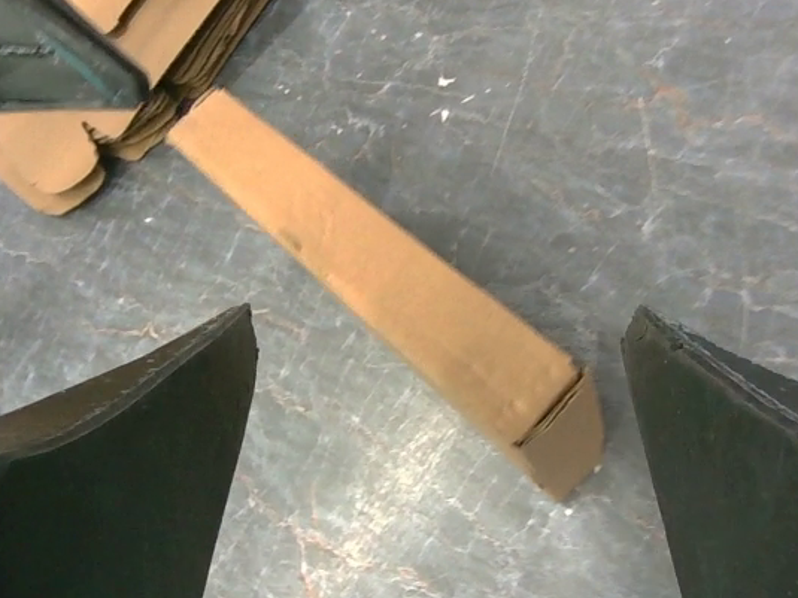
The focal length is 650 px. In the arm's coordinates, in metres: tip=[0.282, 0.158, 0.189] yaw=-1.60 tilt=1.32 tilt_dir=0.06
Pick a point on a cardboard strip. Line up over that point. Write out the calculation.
Cardboard strip: at (498, 372)
Where the gripper would land: (492, 367)
Gap right in the picture ≈ 0.001 m
Gap up in the picture ≈ -0.002 m
Picture right, in the arm's axes = (cos(yaw), sin(yaw)) = (cos(-1.60), sin(-1.60)) = (-0.029, -1.000)
Picture up, in the arm's axes = (-sin(yaw), cos(yaw)) = (1.000, -0.029)
Move = gap right · picture right + gap up · picture up = 0.001 · (-0.029, -1.000) + (-0.002) · (1.000, -0.029) = (-0.002, -0.001) m
New position = tip + move = (0.282, 0.158) + (-0.002, -0.001) = (0.280, 0.157) m
Distance to move = √((-0.002)² + (-0.001)²) = 0.002 m
Lined up before the move (within 0.02 m)? 0.002 < 0.02, so yes
